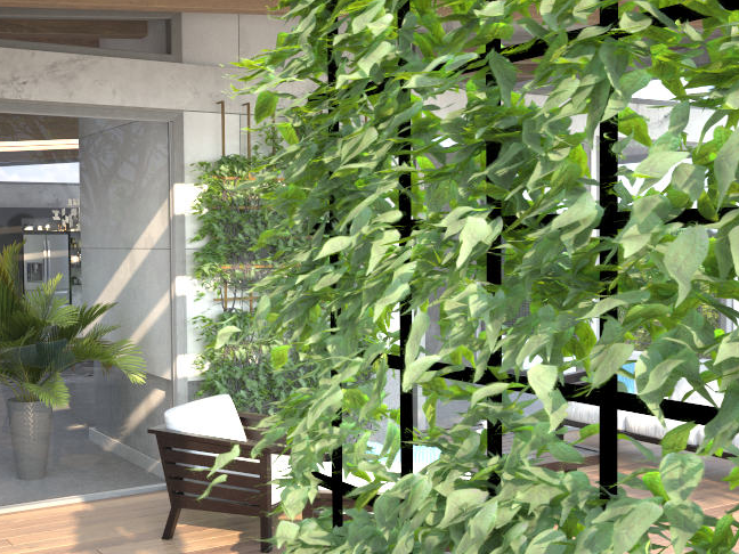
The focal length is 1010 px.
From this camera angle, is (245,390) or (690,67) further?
(245,390)

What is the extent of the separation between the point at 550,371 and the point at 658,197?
0.68ft

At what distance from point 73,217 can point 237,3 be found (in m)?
1.79

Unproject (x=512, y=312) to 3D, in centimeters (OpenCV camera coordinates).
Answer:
(18, 4, 126)

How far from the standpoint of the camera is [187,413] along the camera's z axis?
19.5 ft

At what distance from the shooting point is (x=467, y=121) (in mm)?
1363

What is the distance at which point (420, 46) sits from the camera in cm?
149

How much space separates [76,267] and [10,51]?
1442 mm

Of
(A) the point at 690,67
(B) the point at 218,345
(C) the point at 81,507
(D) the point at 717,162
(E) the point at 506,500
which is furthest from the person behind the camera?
(C) the point at 81,507

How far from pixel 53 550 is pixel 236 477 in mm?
1122

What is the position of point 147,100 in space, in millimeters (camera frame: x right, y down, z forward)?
(-1515, -1204, 6870)

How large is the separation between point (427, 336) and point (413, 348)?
7.02 meters

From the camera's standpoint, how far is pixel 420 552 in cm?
136

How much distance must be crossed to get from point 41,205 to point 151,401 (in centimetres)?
154

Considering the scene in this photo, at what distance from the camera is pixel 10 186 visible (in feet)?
21.1

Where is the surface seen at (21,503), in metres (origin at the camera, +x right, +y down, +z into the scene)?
(-2.27, 1.48, 6.53)

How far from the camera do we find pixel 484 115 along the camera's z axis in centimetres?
128

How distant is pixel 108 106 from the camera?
6739mm

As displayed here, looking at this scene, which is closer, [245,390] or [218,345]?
[218,345]

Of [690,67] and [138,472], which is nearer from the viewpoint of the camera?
[690,67]

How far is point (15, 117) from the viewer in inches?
254

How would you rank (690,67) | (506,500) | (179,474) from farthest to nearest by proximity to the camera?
(179,474) > (506,500) > (690,67)

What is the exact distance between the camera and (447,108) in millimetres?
8277
